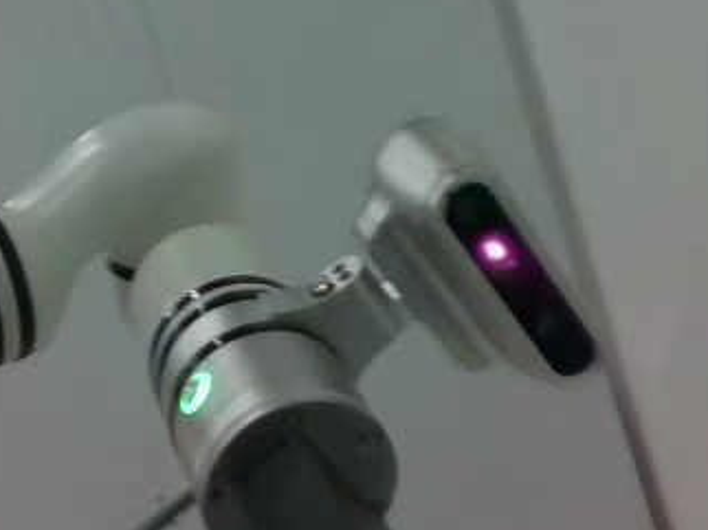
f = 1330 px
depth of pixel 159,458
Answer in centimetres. Roughly 152.5 centimetres.
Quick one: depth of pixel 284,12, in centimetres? It's about 143.2 centimetres away.
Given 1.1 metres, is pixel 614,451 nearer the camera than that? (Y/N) N
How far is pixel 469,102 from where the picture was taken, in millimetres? About 1444 millimetres.
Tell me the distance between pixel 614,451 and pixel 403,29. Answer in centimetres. I'd say 52.0 centimetres.
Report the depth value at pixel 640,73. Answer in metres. That's 1.115 metres.
